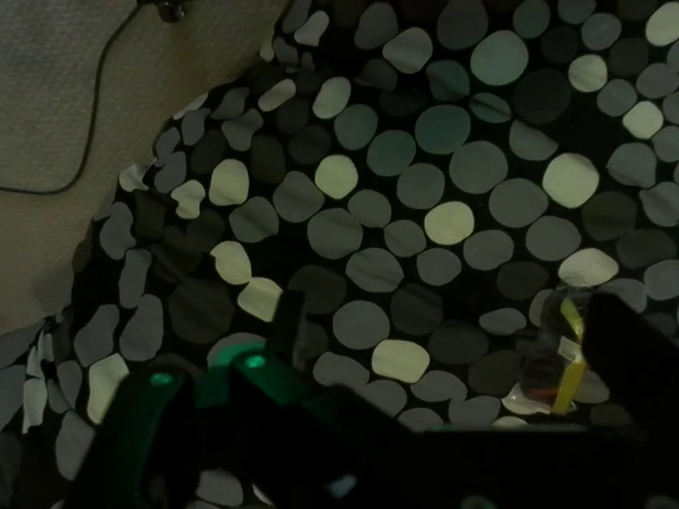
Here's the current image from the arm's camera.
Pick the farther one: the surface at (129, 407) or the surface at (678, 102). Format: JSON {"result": "surface at (678, 102)"}
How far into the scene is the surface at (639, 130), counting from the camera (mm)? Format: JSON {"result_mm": 404}
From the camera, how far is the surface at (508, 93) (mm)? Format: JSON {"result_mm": 415}
